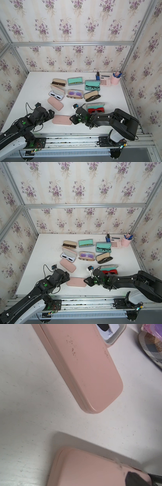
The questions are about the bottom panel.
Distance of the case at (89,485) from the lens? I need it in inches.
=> 6.4 in.
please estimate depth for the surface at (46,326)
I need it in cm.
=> 15.1 cm.
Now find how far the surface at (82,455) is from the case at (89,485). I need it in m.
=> 0.034 m.
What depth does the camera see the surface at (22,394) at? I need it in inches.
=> 6.0 in.
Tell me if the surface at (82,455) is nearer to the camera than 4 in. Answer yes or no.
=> No.
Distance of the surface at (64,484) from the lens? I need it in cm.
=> 14.8 cm.
